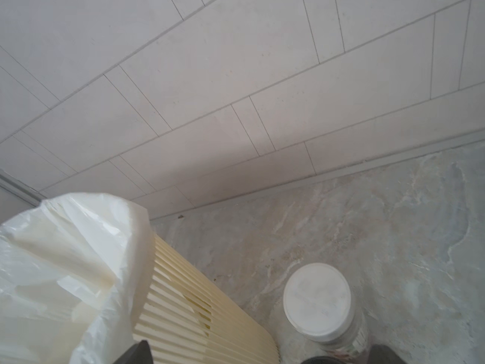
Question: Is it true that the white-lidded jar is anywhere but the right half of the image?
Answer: No

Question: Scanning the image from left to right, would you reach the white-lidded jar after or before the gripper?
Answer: After

